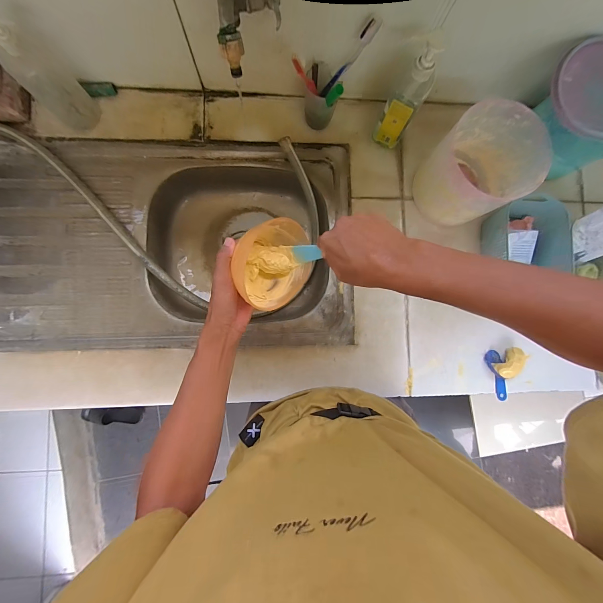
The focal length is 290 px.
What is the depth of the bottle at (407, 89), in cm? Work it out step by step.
Endpoints: (435, 28), (387, 148)
Physical size ~ 22.2 cm
Apparent size = sqrt((435 - 387)**2 + (148 - 28)**2) = 129 px
Depth = focal length * physical size / apparent size = 290 * 22.2 / 129 = 49.9 cm
